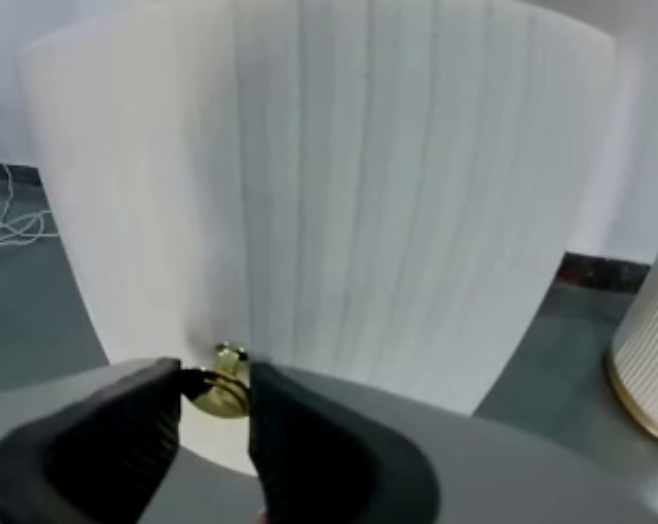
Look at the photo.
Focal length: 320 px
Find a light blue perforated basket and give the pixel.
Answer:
No light blue perforated basket in view, so I can't say.
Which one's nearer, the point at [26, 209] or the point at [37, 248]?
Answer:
the point at [37, 248]
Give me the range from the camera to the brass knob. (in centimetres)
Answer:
10.6 cm
